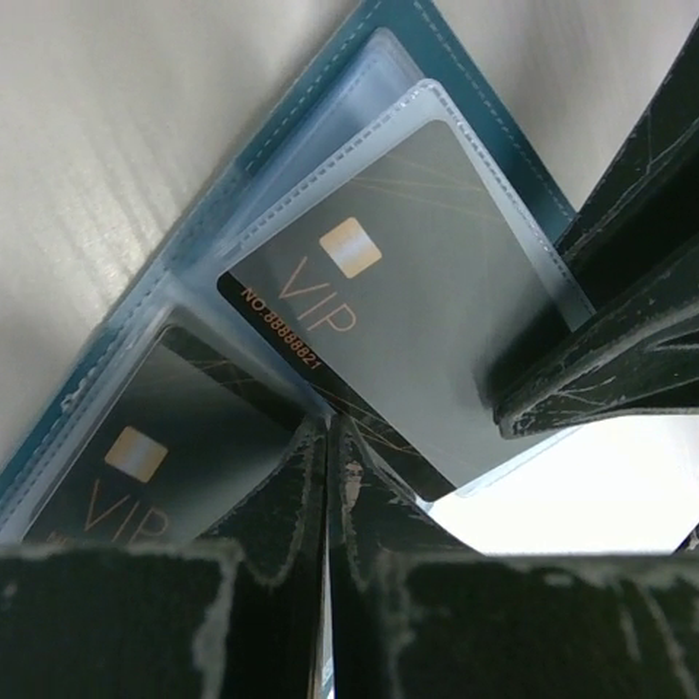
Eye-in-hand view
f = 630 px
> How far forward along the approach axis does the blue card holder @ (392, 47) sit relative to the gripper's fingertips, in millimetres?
About 68 mm.
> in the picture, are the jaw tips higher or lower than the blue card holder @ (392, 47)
Lower.
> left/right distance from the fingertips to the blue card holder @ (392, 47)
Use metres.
0.016 m to the right.
